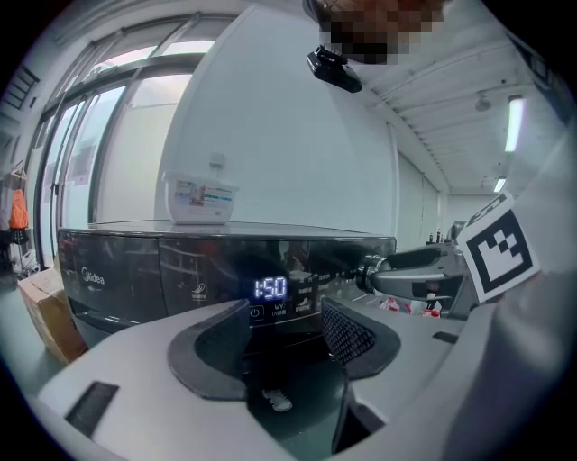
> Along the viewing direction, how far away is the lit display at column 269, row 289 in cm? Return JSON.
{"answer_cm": 12.8}
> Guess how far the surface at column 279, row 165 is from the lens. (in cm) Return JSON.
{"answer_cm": 89.1}
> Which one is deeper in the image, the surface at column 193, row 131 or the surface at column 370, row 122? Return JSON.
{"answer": "surface at column 370, row 122"}
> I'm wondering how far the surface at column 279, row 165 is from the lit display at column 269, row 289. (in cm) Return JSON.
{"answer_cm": 93.3}
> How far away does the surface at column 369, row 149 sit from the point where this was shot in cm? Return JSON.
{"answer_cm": 121.0}
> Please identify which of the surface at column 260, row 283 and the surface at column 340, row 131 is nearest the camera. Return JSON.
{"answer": "surface at column 260, row 283"}
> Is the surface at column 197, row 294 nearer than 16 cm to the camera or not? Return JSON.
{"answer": true}
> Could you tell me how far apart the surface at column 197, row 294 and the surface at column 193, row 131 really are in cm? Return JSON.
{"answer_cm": 105.8}
